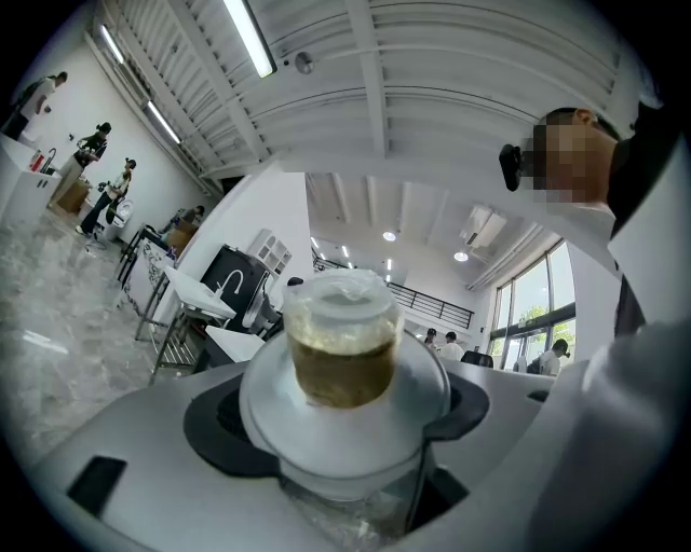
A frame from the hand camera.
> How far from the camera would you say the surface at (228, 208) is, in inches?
64.8 inches.
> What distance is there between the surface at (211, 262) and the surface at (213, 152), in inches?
108.3 inches.
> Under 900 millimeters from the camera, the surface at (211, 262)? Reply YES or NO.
NO.
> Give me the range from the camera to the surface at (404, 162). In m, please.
1.299 meters.
